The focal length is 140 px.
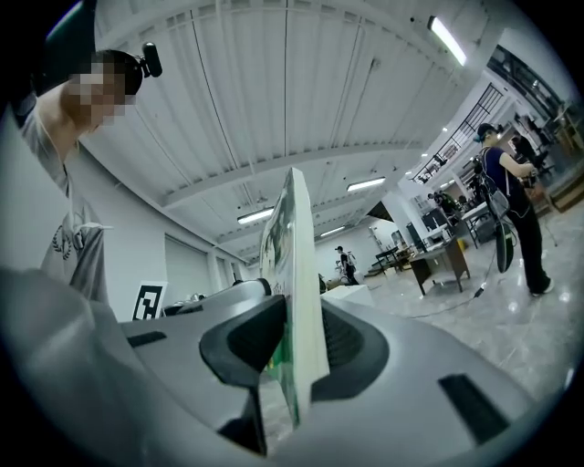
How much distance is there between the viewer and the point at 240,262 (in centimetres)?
455.5

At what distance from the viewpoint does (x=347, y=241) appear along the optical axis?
5.235m

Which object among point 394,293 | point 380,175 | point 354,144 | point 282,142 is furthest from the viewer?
point 380,175

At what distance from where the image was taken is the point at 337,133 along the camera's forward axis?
5.945ft

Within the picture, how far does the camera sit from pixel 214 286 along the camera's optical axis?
2903 mm

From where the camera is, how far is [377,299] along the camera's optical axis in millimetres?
2899

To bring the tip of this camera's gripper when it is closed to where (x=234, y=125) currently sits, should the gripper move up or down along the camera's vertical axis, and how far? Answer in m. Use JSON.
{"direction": "up", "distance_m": 1.224}

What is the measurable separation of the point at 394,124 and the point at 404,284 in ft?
11.970

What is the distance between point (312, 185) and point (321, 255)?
2868 mm

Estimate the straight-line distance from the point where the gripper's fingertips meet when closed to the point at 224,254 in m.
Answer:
4.289

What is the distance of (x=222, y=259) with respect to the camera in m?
3.996

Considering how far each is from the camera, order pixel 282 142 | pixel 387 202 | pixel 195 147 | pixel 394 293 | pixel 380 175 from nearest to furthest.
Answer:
pixel 195 147, pixel 282 142, pixel 394 293, pixel 380 175, pixel 387 202

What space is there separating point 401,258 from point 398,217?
4.746 ft

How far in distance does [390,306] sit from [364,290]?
24.41 inches

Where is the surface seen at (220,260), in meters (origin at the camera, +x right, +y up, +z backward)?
(-2.300, -0.904, -3.874)

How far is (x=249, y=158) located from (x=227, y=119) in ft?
1.951

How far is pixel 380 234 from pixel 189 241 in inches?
233.55

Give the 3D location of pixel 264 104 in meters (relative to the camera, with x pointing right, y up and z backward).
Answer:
(-0.332, 1.346, -1.141)

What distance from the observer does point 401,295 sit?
94.56 inches

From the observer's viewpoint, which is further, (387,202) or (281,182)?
(387,202)

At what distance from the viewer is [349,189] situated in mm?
2979

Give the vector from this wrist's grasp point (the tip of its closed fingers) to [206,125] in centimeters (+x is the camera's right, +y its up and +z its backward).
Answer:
(-92.4, 116.2, -98.0)

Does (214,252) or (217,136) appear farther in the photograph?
(214,252)

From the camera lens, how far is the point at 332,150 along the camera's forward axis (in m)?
2.032

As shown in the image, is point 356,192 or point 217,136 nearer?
point 217,136

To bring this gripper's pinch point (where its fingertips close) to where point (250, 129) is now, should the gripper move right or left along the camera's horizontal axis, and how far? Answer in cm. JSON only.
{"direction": "left", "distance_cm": 51.9}

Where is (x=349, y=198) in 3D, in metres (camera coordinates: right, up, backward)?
(1.683, 1.009, -4.041)
